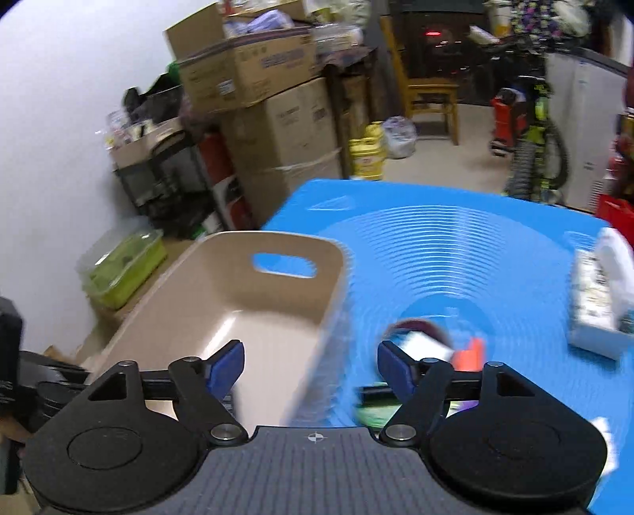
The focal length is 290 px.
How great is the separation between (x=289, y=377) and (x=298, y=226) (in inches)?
12.06

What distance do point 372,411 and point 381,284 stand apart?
0.190 meters

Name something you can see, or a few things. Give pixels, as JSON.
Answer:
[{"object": "tissue pack", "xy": [598, 301]}]

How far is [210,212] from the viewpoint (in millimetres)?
1143

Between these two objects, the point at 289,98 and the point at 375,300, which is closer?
the point at 375,300

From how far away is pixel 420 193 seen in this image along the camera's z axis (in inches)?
21.51

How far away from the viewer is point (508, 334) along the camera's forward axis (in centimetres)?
30.0

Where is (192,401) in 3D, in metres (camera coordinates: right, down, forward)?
(-0.032, 0.032, 0.068)

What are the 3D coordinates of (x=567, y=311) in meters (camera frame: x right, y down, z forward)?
(0.340, 0.045, 0.289)

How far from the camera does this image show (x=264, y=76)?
2.534ft

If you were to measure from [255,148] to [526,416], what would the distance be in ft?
3.583

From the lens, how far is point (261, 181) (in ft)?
3.600

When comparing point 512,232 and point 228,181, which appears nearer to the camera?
point 512,232

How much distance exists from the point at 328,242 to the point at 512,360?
252mm

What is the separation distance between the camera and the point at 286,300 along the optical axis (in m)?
0.385

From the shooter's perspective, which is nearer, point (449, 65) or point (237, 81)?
point (237, 81)

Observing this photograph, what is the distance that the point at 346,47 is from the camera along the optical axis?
3.704ft

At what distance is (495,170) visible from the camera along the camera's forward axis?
56.00 inches
